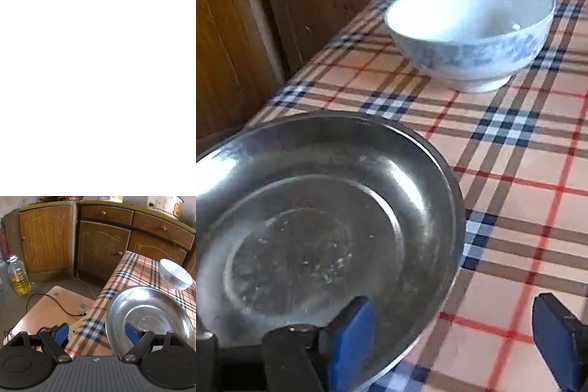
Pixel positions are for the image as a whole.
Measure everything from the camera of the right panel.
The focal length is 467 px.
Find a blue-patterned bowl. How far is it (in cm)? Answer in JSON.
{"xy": [471, 28], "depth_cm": 38.5}
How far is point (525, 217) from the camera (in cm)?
27.2
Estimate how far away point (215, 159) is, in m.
0.30
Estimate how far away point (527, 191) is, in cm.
28.6
